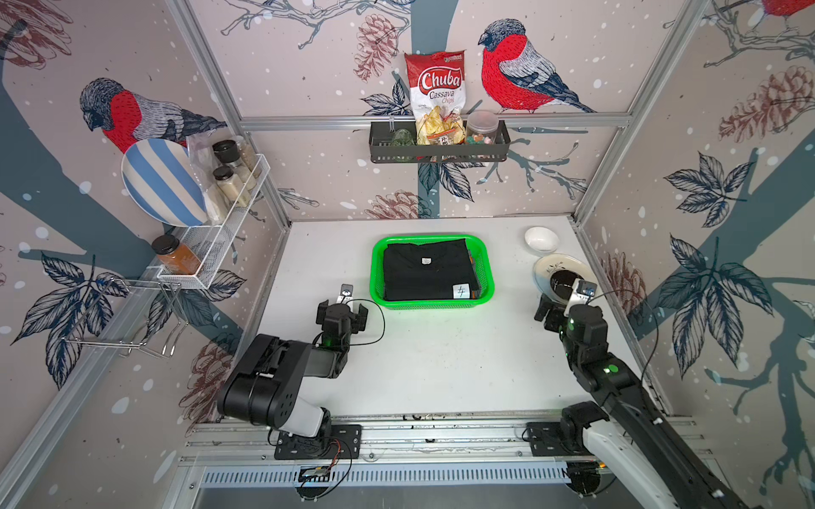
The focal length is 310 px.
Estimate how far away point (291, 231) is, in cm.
121.2
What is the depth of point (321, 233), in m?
1.199
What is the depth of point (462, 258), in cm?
103.3
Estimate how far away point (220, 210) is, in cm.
71.8
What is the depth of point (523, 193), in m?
1.232
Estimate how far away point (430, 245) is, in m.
1.060
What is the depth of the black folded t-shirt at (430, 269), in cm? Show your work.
Edge pixels: (383, 269), (477, 269)
Physical size ~ 31.0 cm
Size in pixels = 477 - 383 = 94 px
Distance from the camera = focal length * physical size / size in pixels = 310 * 31.0 / 94 = 102.2 cm
